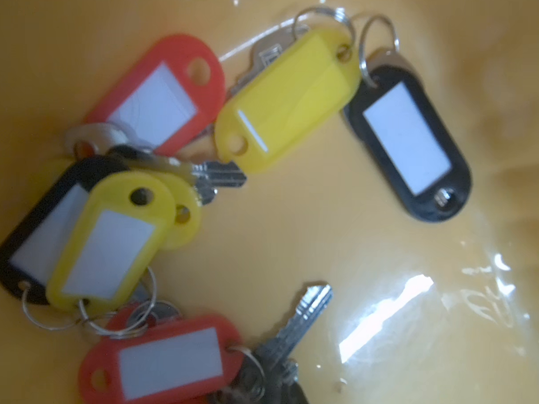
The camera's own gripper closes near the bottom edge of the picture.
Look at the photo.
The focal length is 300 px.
**how far till the fingertips are even with the red key tag at pixel [164, 101]**
2.4 centimeters.

**Please estimate how far the black-tagged key at pixel [31, 248] lies ahead of the gripper tips along its pointing axis.**
0.9 centimeters.

**From the gripper's perspective, how far above or below its aim is the black-tagged key at pixel [31, 248]?
[A] 4.6 centimeters up
[B] 4.6 centimeters down**
A

**How far above or below the gripper's pointing line is the red key tag at pixel [164, 101] in the wrist camera image?
[A] 8.0 centimeters up
[B] 8.0 centimeters down**
A

**To center the gripper on the red key tag at pixel [164, 101], go left or right?
[A] left
[B] right**
A

